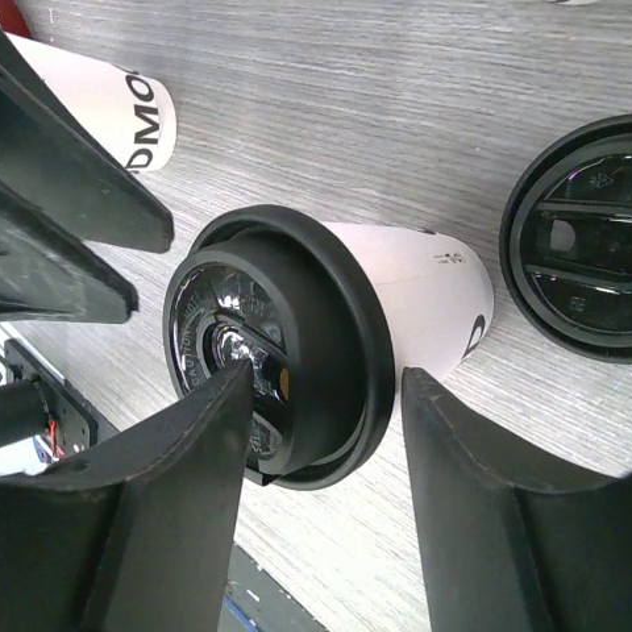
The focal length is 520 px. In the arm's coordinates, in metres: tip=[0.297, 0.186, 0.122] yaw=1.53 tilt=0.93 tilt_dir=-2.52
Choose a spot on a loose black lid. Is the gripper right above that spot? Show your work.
Loose black lid: at (630, 237)
Going straight down, the gripper lands at: (325, 377)
Offset right in the picture ≈ 0.058 m
Offset up in the picture ≈ 0.039 m
Picture right, in the arm's axes = (cos(yaw), sin(yaw)) = (cos(1.53), sin(1.53)) = (0.041, 0.999)
Picture up, in the arm's axes = (-sin(yaw), cos(yaw)) = (-0.999, 0.041)
Move = offset right × picture right + offset up × picture up = 0.058 × (0.041, 0.999) + 0.039 × (-0.999, 0.041) = (-0.037, 0.060) m
Goal = tip + move = (0.297, 0.186) + (-0.037, 0.060) = (0.260, 0.246) m
Length of the move = √((-0.037)² + 0.060²) = 0.070 m
Lined up (within 0.02 m)? 0.070 ≥ 0.02, so no
